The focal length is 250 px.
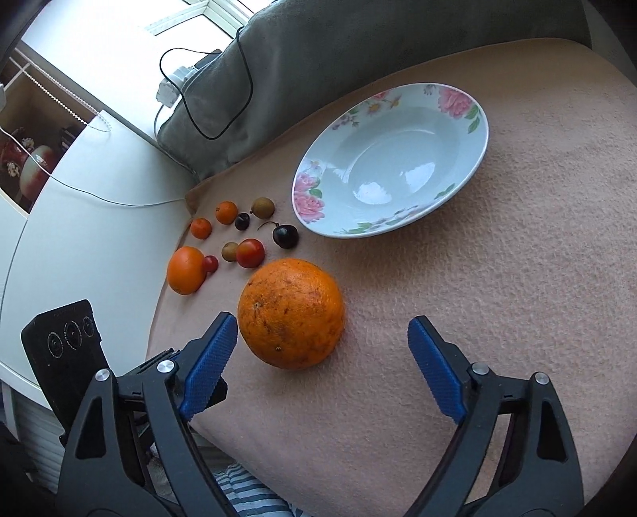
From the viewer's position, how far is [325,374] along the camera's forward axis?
0.481 feet

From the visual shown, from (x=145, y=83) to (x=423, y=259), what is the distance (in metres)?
0.743

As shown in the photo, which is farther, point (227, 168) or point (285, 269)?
point (227, 168)

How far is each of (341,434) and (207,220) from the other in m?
0.449

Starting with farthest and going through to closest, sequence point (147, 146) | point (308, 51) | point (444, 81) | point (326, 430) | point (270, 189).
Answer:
point (147, 146) > point (270, 189) > point (308, 51) > point (444, 81) > point (326, 430)

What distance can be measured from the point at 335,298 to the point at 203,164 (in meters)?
0.504

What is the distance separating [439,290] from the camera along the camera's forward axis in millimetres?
126

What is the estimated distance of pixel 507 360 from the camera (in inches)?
3.31

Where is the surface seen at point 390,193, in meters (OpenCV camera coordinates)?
(0.055, -0.046, 0.184)

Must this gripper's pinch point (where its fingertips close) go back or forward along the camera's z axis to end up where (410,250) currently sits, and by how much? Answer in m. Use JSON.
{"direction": "forward", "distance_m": 0.022}

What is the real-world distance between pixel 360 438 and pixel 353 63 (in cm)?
37.1

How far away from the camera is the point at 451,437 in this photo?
3.21 inches

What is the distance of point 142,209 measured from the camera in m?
0.436

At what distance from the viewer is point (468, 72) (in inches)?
6.99

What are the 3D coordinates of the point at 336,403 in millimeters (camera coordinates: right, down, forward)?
(10, 94, 131)

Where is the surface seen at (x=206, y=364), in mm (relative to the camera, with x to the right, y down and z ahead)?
(-42, 42, 77)

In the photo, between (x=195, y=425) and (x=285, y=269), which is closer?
(x=285, y=269)

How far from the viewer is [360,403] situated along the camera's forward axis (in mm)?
122

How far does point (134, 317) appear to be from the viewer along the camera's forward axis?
15.52 inches

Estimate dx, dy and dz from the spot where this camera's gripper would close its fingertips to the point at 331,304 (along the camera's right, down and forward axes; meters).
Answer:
(0.005, -0.007, 0.004)

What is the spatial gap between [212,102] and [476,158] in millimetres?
389

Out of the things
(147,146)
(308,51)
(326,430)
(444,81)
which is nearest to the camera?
(326,430)

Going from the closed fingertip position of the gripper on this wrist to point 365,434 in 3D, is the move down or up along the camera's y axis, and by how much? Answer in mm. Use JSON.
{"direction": "down", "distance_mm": 68}

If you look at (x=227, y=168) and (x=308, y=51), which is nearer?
(x=308, y=51)

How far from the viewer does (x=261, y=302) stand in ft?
0.455

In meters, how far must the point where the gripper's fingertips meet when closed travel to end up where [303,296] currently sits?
0.016

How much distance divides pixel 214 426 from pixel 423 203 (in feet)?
0.882
